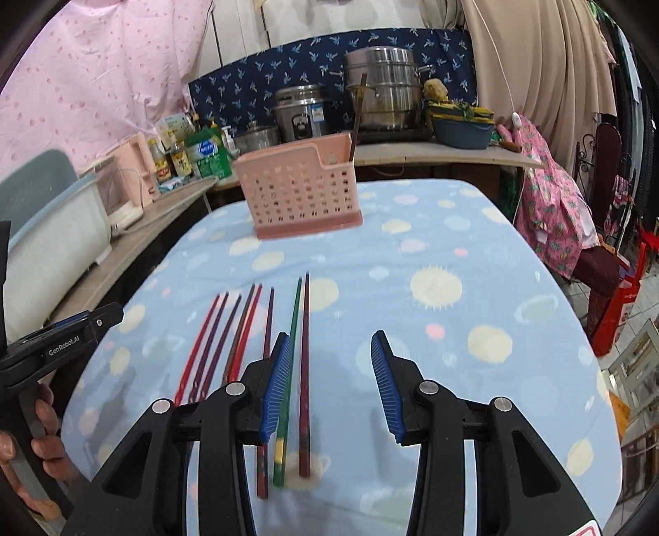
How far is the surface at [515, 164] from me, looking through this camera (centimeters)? 57.6 cm
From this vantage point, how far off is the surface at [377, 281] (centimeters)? 29.9 cm
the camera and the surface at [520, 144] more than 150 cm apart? no
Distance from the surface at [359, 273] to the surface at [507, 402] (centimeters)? 25.9 cm
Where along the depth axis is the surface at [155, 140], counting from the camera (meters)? 0.816 m
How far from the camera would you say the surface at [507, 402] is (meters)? 0.061 m
